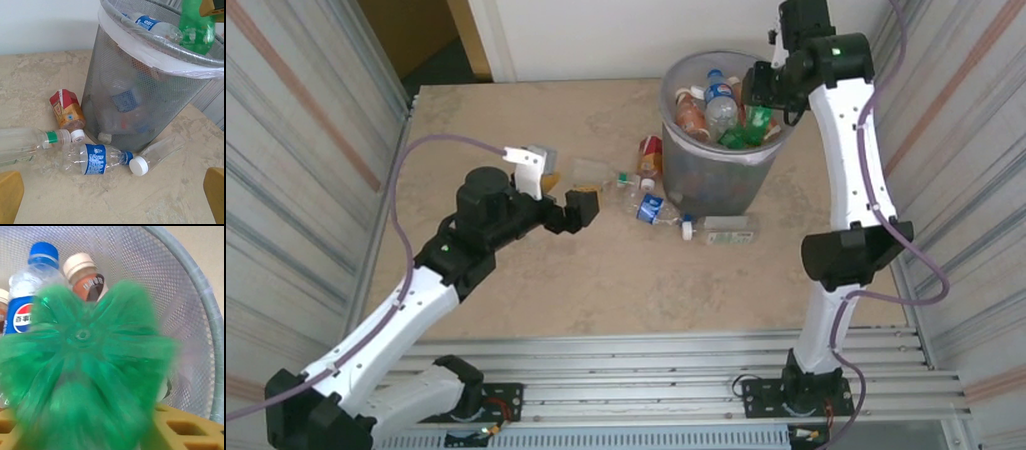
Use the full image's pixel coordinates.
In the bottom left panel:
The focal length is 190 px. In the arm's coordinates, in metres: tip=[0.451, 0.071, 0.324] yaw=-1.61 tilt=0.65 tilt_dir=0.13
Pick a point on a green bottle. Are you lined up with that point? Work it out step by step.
Green bottle: at (83, 365)
Going straight down, the gripper lands at: (93, 408)
Gap right in the image: about -0.001 m
Gap up in the image: about 0.020 m
Image right, in the arm's axes = (cos(yaw), sin(yaw)) = (cos(-1.61), sin(-1.61)) = (-0.039, -0.999)
Image up, in the arm's axes = (-sin(yaw), cos(yaw)) = (0.999, -0.039)
Move = gap right * image right + gap up * image up = -0.001 * (-0.039, -0.999) + 0.020 * (0.999, -0.039) = (0.020, 0.000) m
Target = tip + move = (0.451, 0.071) + (0.020, 0.000) = (0.471, 0.071) m
Length of the move = sqrt(0.020^2 + 0.000^2) = 0.02000 m
Lined up (within 0.02 m)? 0.02000 >= 0.02, so no
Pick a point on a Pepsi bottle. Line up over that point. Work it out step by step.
Pepsi bottle: at (25, 298)
Going straight down, the gripper lands at: (93, 408)
Gap right in the image: about -0.061 m
Gap up in the image: about 0.078 m
Image right, in the arm's axes = (cos(yaw), sin(yaw)) = (cos(-1.61), sin(-1.61)) = (-0.039, -0.999)
Image up, in the arm's axes = (-sin(yaw), cos(yaw)) = (0.999, -0.039)
Move = gap right * image right + gap up * image up = -0.061 * (-0.039, -0.999) + 0.078 * (0.999, -0.039) = (0.080, 0.058) m
Target = tip + move = (0.451, 0.071) + (0.080, 0.058) = (0.531, 0.129) m
Length of the move = sqrt(0.080^2 + 0.058^2) = 0.099 m
Already lined up (within 0.02 m)? 0.099 >= 0.02, so no
